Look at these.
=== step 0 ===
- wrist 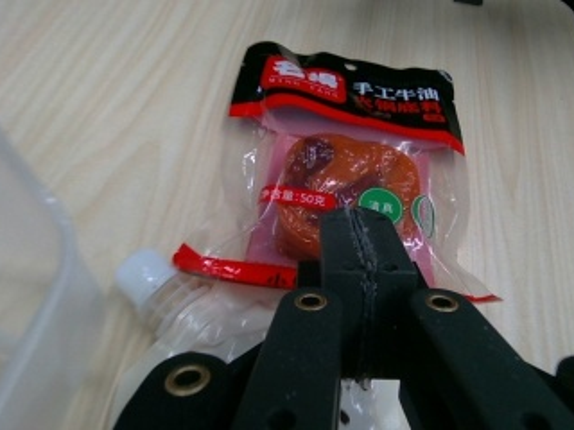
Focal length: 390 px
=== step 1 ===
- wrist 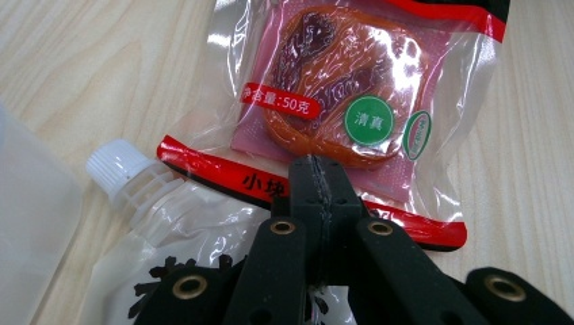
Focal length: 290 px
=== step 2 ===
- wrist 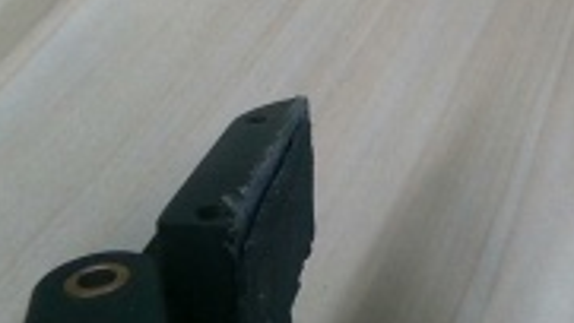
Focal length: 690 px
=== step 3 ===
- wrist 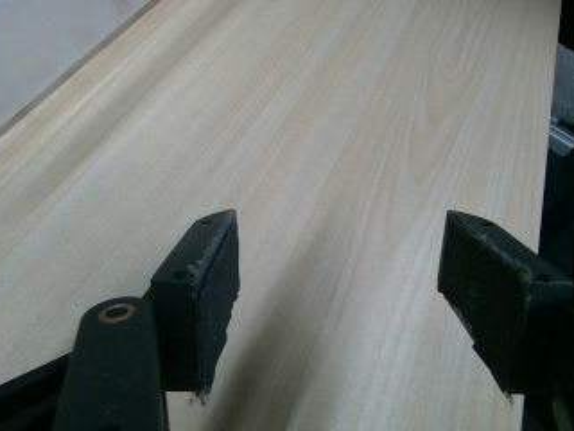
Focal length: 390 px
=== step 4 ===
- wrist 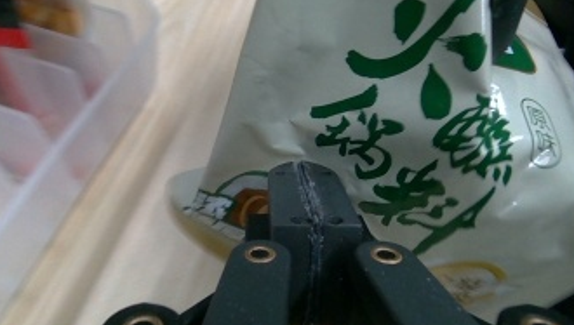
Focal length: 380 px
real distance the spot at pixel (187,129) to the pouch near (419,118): 6 inches
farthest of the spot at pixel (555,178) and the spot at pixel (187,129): The spot at pixel (187,129)
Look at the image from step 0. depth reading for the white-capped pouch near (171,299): 5 inches
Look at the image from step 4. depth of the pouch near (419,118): 5 inches
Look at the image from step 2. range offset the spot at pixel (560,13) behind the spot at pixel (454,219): 1 inch
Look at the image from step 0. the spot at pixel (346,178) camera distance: 6 inches
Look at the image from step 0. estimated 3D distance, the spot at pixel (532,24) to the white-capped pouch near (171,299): 11 inches
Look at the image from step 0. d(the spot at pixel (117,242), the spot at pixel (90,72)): 4 inches
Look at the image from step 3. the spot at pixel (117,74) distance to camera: 7 inches
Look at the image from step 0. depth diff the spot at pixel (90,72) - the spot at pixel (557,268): 2 inches
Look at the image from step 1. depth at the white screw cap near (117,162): 4 inches
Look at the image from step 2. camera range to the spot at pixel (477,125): 6 inches
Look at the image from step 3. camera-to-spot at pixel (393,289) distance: 6 inches
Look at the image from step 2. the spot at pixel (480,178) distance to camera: 6 inches
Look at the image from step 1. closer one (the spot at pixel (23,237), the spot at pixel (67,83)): The spot at pixel (23,237)
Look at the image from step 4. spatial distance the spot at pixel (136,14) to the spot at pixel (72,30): 2 inches
